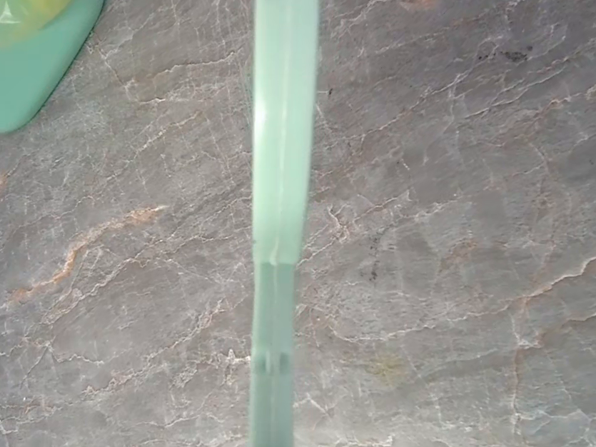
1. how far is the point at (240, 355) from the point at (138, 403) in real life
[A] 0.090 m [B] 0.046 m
[A] 0.090 m
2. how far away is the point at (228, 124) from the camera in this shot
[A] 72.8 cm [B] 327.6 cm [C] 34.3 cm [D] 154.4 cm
[C] 34.3 cm
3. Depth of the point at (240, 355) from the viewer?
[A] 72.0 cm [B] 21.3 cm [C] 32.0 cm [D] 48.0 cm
[C] 32.0 cm
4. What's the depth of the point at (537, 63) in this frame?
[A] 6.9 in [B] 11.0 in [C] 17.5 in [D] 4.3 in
[B] 11.0 in
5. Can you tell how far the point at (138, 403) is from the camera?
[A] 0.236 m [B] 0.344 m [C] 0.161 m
[B] 0.344 m
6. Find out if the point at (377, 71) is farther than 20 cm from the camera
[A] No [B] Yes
[B] Yes
